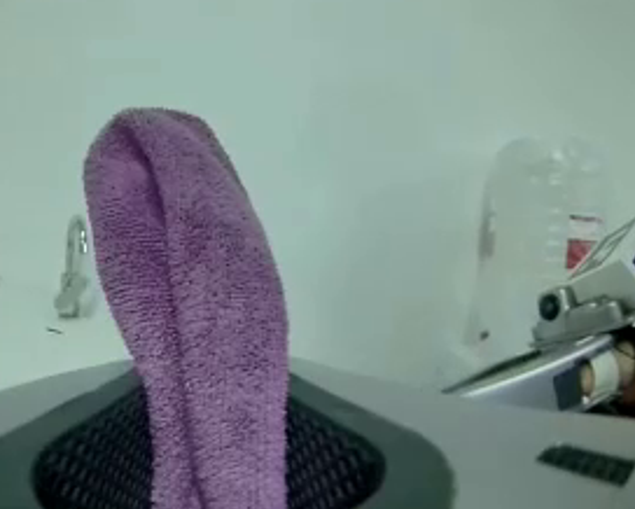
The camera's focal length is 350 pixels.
the spot at <500, 3> z distance from camera: 86.6 cm.
the cloth at <185, 307> depth value: 7.6 cm.
closer to camera (the spot at <201, 465> vs the spot at <73, 248>): The spot at <201, 465>.
the spot at <454, 127> distance to camera: 87.9 cm.
